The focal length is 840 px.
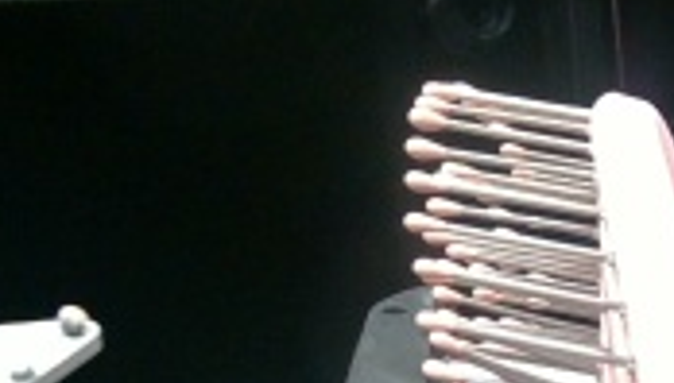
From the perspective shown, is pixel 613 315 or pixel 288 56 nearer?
pixel 613 315

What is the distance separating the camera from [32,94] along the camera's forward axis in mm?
1168

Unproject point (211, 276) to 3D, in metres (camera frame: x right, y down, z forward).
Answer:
(-0.182, 0.130, 1.297)

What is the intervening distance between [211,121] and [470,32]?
0.474 metres

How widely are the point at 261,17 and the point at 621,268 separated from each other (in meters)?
1.251

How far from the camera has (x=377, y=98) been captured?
55.44 inches

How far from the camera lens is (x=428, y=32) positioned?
1438 millimetres

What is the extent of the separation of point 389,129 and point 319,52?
171 mm

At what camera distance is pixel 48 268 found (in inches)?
46.90

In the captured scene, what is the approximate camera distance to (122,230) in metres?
1.232

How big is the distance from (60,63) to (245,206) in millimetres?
314

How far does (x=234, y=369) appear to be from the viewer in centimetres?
132.5

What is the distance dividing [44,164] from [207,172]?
0.709 ft

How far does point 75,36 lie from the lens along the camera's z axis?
118.8 centimetres

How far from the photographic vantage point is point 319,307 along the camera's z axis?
138.6cm

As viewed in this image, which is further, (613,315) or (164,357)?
(164,357)

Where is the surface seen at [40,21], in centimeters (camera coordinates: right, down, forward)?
(-36.2, -20.7, 116.8)

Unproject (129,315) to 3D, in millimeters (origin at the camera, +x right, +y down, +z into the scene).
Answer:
(-288, 180, 1246)

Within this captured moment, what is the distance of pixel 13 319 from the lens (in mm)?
1177

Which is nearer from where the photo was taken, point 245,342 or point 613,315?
point 613,315

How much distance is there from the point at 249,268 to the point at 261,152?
6.97 inches
